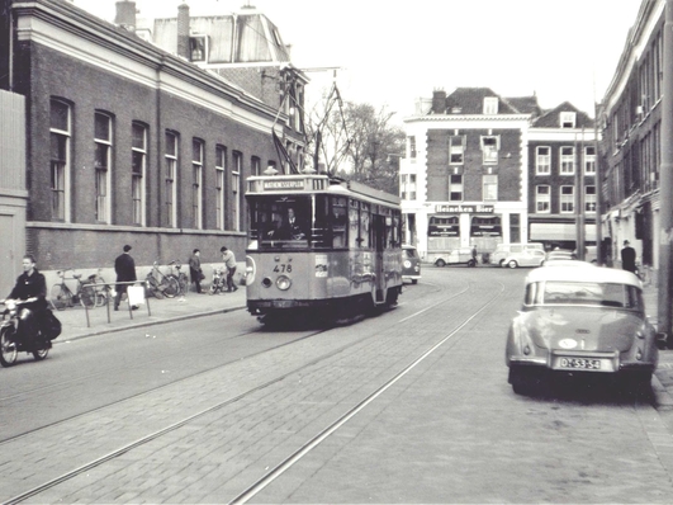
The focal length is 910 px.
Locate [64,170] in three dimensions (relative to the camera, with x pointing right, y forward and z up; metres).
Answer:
(-7.53, 25.08, 2.26)

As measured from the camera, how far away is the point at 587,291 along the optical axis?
419 inches

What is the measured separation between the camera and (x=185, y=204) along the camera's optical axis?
1333 inches

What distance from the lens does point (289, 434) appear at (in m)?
8.09

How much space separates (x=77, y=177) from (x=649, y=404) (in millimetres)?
19191

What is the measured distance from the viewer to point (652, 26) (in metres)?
35.1

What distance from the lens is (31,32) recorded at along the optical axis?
2333 centimetres

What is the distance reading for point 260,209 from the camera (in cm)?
1892

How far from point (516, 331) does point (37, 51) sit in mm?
17550

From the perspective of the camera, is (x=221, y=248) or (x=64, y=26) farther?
(x=221, y=248)

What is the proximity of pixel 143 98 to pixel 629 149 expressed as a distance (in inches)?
968

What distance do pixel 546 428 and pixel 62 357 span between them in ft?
29.5

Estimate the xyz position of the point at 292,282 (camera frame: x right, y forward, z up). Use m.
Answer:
(-0.91, 18.56, -0.61)

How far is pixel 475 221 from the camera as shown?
75.6 meters

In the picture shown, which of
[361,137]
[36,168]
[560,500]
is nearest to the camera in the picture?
[560,500]

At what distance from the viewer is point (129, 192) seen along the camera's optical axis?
2910cm

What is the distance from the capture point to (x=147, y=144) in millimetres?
30645

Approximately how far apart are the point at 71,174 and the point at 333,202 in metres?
9.87

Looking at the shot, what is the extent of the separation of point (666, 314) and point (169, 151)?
22.2 m

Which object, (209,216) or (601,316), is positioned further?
(209,216)

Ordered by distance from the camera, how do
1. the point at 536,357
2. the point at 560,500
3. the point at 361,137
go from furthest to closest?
the point at 361,137
the point at 536,357
the point at 560,500

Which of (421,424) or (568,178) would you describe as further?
(568,178)

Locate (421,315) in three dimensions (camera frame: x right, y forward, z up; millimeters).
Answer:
(2129, 22749, -1573)
